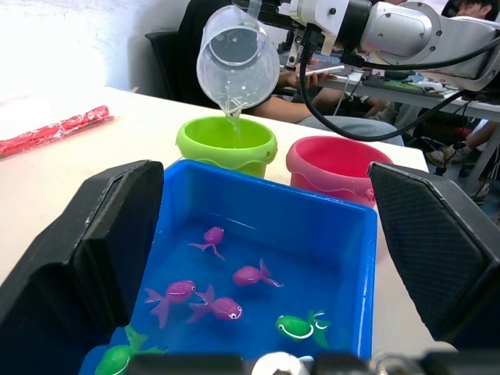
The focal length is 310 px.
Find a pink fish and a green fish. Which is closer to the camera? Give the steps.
Pink fish: at (180, 291), depth ≈ 23.5 cm
Green fish: at (294, 327), depth ≈ 20.6 cm
Comparison: 20.6 < 23.5
Closer: green fish
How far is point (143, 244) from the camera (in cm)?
7.9
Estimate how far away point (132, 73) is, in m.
0.892
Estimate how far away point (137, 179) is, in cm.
7.4
